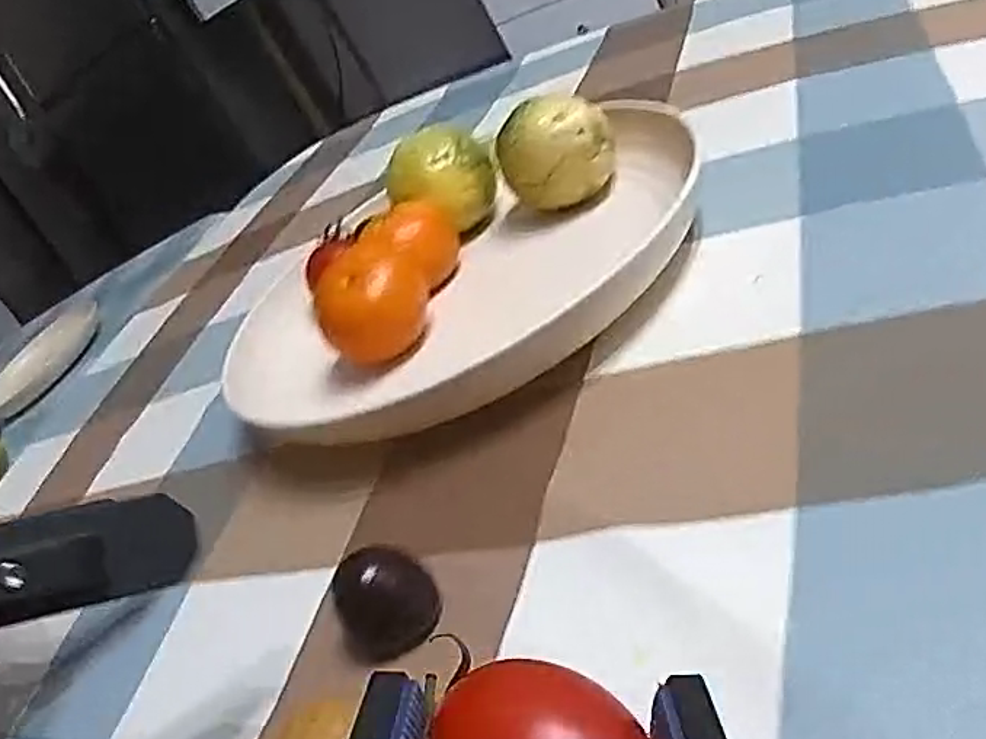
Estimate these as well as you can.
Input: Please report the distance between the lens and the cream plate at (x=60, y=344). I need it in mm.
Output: ~952 millimetres
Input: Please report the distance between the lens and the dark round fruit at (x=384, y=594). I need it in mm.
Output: ~208 millimetres
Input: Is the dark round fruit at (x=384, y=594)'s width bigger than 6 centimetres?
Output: No
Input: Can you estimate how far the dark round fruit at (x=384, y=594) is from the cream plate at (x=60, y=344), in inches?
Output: ~36.8 inches
